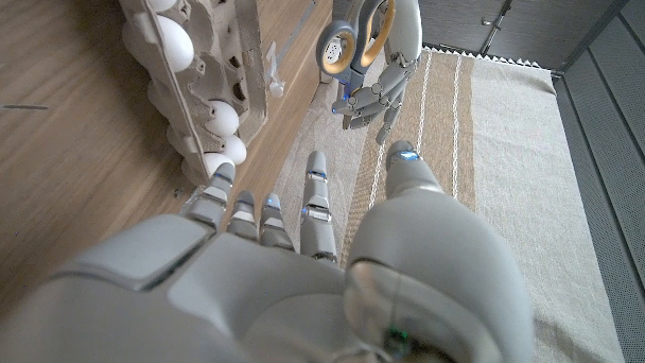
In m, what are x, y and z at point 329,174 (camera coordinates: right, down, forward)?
(0.019, -0.017, 0.680)

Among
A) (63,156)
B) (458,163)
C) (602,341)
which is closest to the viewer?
(63,156)

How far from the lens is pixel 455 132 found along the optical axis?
0.754 m

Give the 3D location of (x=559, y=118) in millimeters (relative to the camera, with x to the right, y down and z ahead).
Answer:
(785, -191, 787)

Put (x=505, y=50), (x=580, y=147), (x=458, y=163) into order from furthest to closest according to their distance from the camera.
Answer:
1. (x=505, y=50)
2. (x=580, y=147)
3. (x=458, y=163)

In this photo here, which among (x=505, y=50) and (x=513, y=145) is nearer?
(x=513, y=145)

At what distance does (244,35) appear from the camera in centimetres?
37.8

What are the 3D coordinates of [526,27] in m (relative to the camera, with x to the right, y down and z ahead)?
(1.451, -1.010, 1.715)

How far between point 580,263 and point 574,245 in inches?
1.62

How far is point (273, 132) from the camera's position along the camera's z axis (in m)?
0.586

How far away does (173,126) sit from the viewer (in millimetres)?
249

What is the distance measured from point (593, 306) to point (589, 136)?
1517 mm

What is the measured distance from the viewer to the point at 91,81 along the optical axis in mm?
200

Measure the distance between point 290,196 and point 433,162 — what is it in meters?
0.426

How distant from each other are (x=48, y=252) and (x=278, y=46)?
0.478m

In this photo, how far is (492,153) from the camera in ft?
2.333

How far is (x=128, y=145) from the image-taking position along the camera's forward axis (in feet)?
0.790

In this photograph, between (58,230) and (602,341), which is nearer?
(58,230)

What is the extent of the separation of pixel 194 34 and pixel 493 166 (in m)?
0.773

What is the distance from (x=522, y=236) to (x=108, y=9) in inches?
32.14

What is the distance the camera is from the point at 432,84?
2.863ft

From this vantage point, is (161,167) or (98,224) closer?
(98,224)

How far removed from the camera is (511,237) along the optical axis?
578 mm
